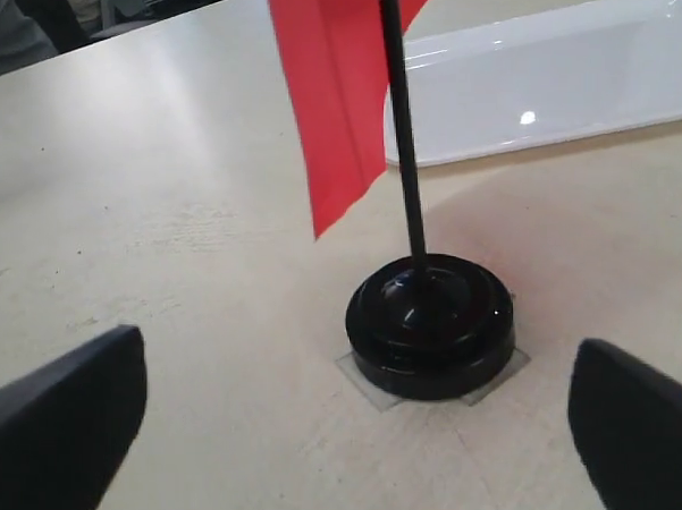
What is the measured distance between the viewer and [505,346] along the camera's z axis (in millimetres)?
198

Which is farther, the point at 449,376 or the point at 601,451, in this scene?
the point at 449,376

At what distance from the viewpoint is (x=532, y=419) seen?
7.47 inches

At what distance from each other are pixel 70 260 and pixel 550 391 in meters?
0.301

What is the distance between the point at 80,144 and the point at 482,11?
0.392 m

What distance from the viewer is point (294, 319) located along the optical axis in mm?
254

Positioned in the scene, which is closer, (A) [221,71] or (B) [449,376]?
(B) [449,376]

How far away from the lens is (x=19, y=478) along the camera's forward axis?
65 millimetres

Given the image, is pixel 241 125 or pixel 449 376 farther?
pixel 241 125

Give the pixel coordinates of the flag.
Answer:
(337,96)

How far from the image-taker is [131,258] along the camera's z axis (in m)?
0.322

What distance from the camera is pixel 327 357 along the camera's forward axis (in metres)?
0.232

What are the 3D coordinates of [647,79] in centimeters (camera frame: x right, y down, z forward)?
(19.6, -11.2, 35.5)

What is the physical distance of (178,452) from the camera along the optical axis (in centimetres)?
21.1

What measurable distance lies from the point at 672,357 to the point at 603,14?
355 mm

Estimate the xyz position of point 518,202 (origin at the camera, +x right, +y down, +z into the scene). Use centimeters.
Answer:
(9.0, -2.7, 28.5)

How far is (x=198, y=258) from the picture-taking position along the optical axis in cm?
30.7

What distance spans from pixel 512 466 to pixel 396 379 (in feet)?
0.151
